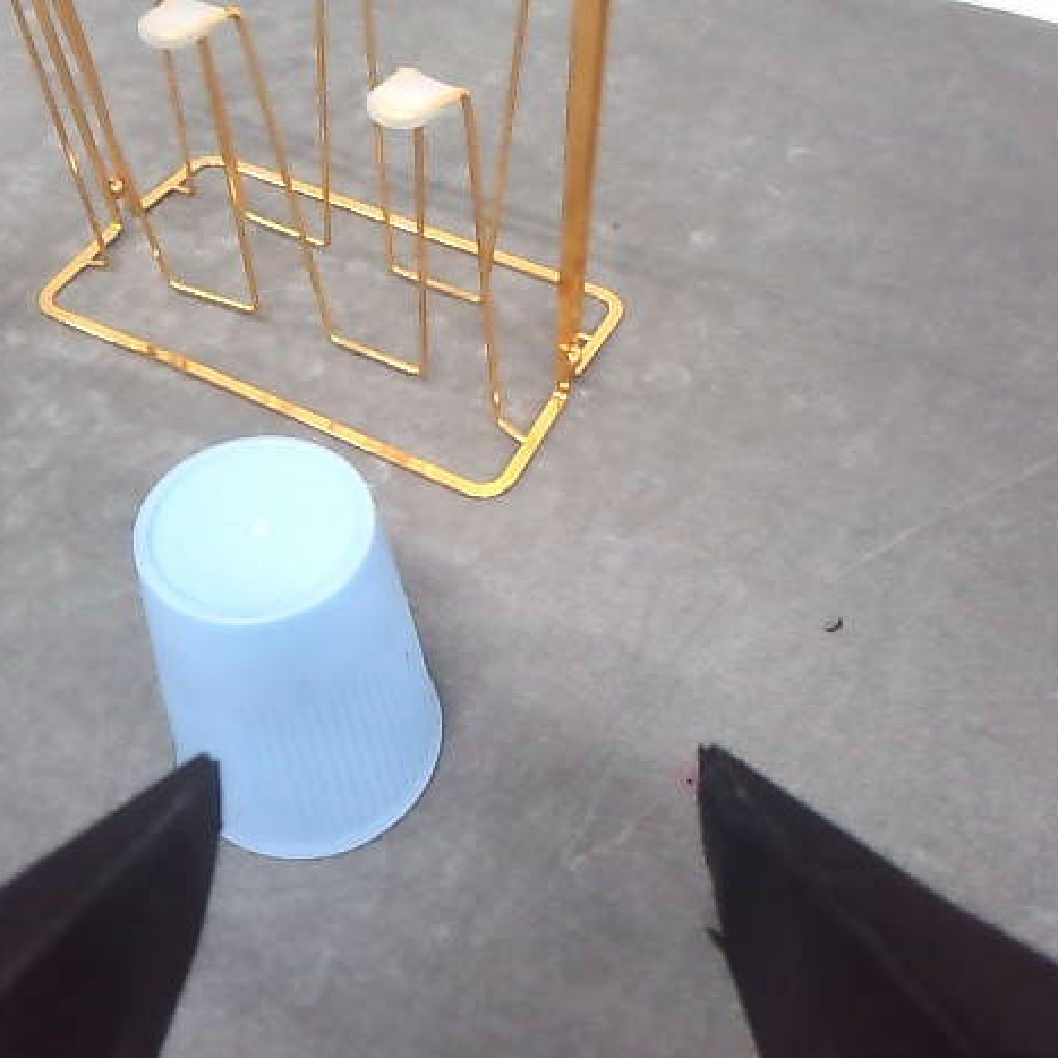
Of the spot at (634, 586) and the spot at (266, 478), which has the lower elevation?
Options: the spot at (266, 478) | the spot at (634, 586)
the spot at (634, 586)
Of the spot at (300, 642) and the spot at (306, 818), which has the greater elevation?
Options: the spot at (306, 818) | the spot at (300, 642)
the spot at (300, 642)
